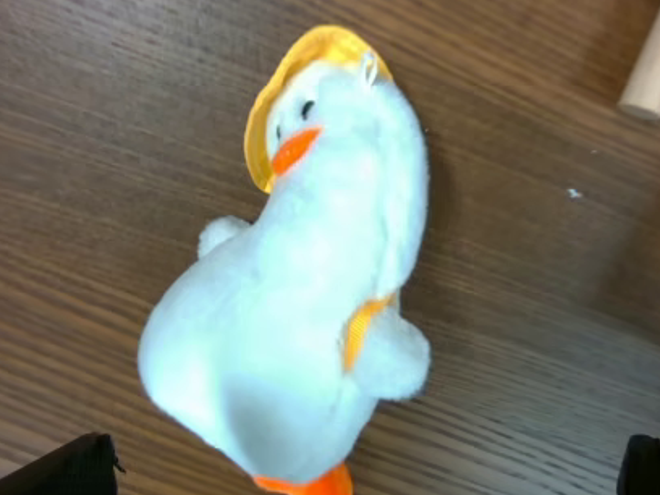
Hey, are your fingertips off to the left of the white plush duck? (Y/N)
N
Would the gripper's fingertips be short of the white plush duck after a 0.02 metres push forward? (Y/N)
Y
